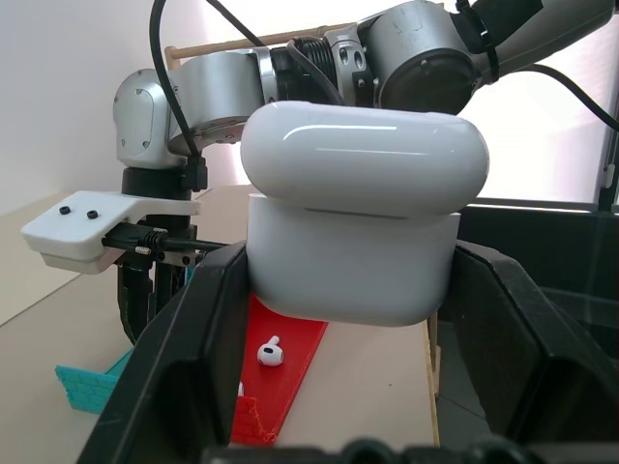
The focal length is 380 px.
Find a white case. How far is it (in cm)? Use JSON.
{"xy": [358, 217], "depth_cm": 8.4}
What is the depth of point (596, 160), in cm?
107.1
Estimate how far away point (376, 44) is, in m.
0.245
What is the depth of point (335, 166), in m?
0.074
